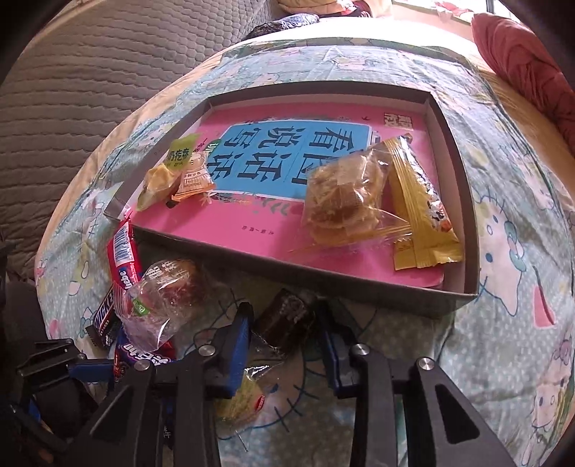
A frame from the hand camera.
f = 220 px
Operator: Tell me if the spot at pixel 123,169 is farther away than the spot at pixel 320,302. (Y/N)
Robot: Y
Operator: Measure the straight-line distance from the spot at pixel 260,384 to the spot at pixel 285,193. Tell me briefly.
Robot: About 12.7 cm, straight-line.
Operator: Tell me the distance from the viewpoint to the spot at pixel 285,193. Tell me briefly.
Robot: Depth: 15.7 cm.
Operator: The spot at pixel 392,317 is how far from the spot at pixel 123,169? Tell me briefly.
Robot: Roughly 40.0 cm in a straight line.
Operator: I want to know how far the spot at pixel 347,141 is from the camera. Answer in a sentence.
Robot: It's about 17.3 cm away.
